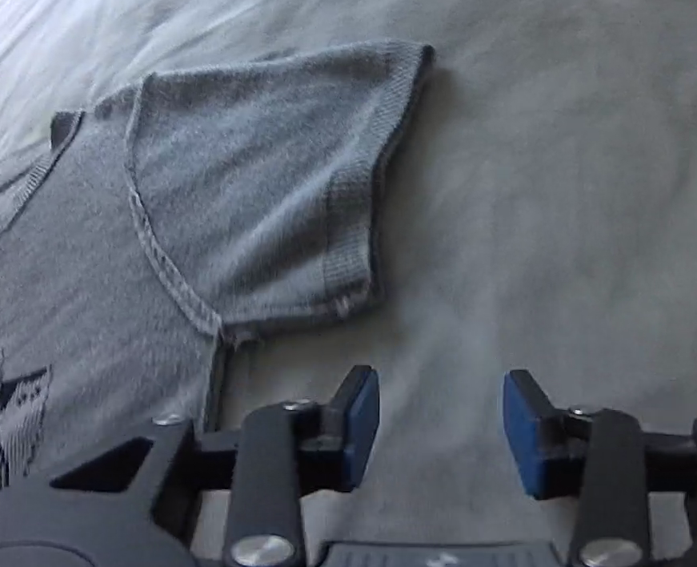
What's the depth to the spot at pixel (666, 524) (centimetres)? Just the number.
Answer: 12.6
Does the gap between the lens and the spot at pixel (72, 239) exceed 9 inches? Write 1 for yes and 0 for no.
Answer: 1
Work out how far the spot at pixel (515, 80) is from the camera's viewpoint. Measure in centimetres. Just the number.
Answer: 23.8
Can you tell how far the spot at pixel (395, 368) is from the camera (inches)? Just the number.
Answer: 8.0
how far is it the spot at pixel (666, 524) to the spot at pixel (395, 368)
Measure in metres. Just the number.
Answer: 0.104
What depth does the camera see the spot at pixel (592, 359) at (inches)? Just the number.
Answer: 6.8
